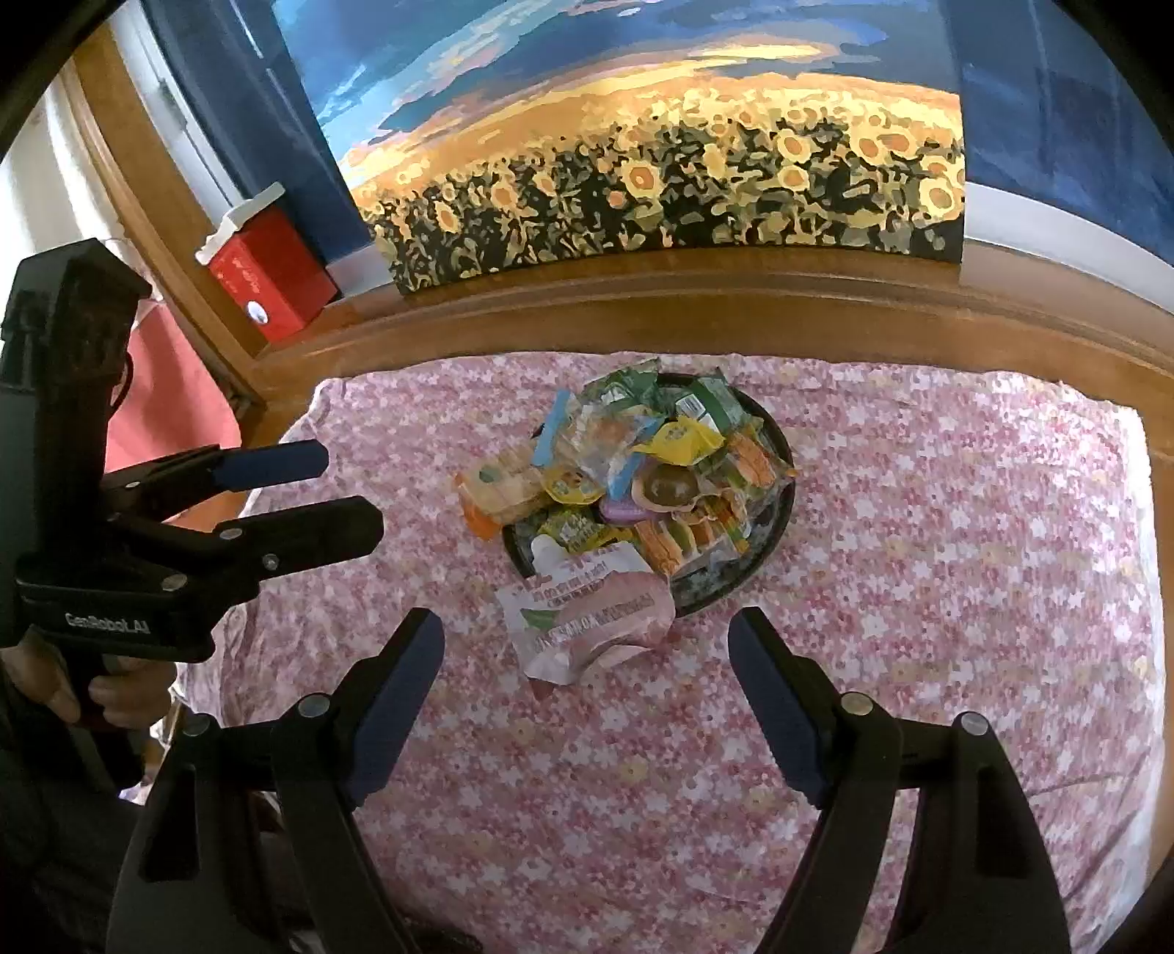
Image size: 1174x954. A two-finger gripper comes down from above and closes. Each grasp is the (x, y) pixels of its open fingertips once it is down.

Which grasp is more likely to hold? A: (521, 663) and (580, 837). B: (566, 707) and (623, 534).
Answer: B

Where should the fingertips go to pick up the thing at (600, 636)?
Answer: [[515, 660], [681, 569]]

